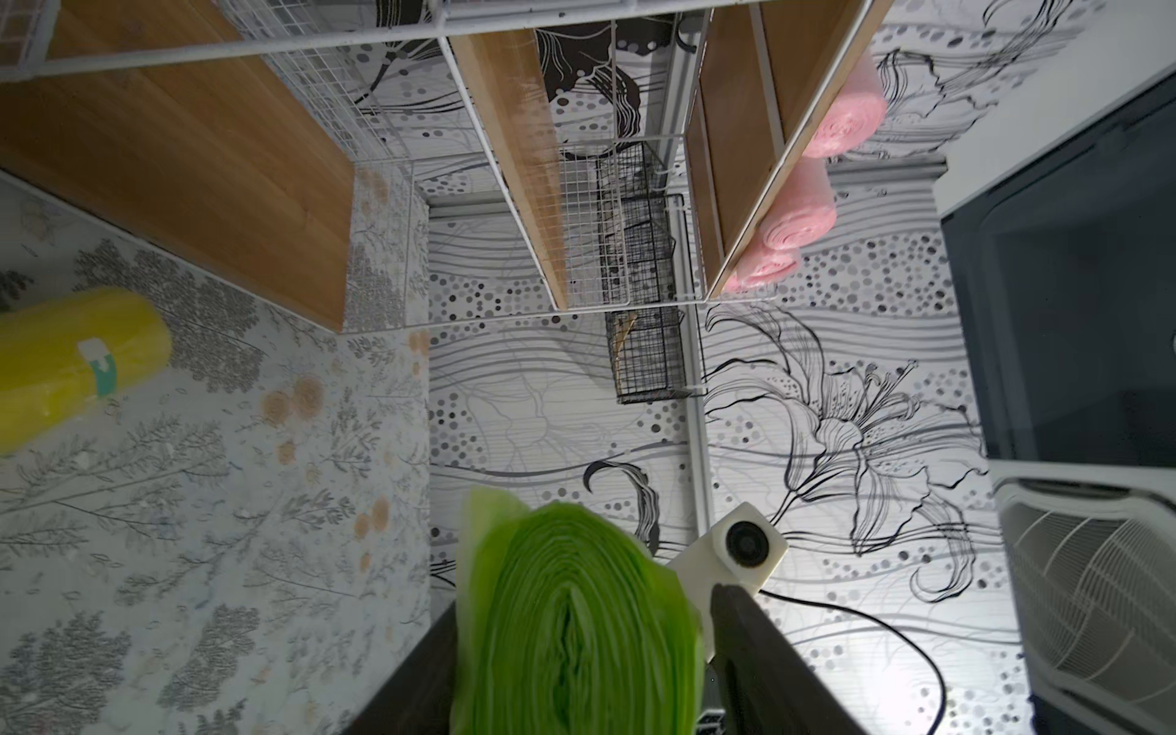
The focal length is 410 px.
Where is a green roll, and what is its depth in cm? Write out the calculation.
Pixel: (541, 621)
Opposite edges: (457, 610), (699, 622)
Size in the image = √((699 - 457)² + (622 - 610)²) = 242 px
True size ≈ 4.7 cm
Distance = focal length · true size / size in the image = 410 · 4.7 / 242 = 8.0 cm
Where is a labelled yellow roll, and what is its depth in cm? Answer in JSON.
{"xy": [112, 327], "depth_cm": 20.7}
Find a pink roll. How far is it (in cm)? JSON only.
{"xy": [802, 215], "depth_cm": 28.8}
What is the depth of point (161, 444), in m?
0.27
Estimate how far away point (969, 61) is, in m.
0.56
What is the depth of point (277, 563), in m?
0.35
